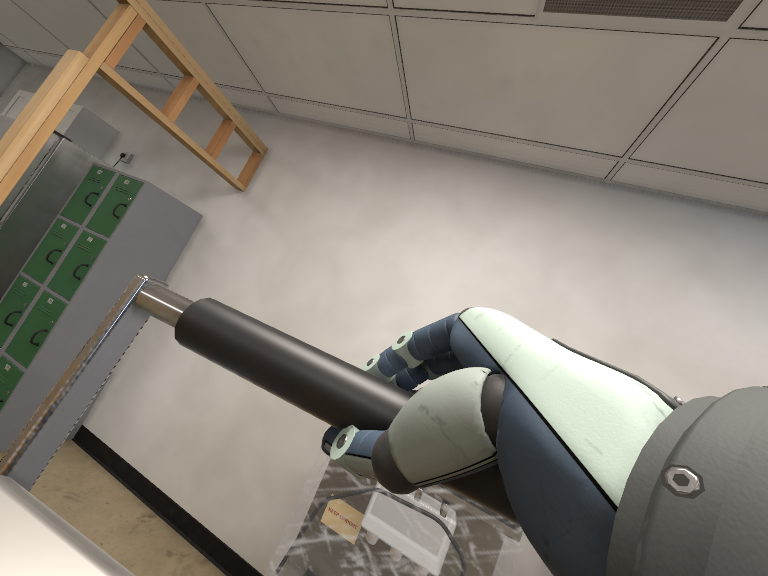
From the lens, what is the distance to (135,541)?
1531mm

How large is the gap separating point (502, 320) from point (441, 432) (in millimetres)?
43

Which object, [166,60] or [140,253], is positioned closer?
[140,253]

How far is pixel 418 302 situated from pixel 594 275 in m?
0.96

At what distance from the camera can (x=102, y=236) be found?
183.6 centimetres

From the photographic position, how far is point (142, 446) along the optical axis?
6.197 feet

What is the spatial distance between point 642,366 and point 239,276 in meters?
2.43

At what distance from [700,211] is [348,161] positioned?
82.65 inches

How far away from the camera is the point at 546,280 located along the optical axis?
1.62 meters

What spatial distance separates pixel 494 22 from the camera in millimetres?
1185

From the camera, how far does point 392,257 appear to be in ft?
6.10

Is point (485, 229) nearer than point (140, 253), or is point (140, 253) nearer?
point (485, 229)

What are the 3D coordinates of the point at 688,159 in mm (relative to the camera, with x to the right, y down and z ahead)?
(1445, -610, 1378)

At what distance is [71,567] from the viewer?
93 mm

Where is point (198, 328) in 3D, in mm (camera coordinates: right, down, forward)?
(-86, 19, 134)

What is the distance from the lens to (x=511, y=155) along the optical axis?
1804 mm

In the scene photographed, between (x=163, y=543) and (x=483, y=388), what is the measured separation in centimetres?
237.8

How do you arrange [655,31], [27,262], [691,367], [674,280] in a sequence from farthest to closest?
[27,262]
[674,280]
[691,367]
[655,31]

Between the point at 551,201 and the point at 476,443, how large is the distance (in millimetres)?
2004

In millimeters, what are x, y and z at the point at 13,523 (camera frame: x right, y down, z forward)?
(-125, 79, 98)

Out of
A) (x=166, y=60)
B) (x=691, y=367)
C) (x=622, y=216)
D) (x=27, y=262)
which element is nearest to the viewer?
(x=691, y=367)

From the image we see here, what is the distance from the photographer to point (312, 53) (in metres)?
1.71

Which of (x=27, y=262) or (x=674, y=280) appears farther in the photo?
(x=27, y=262)
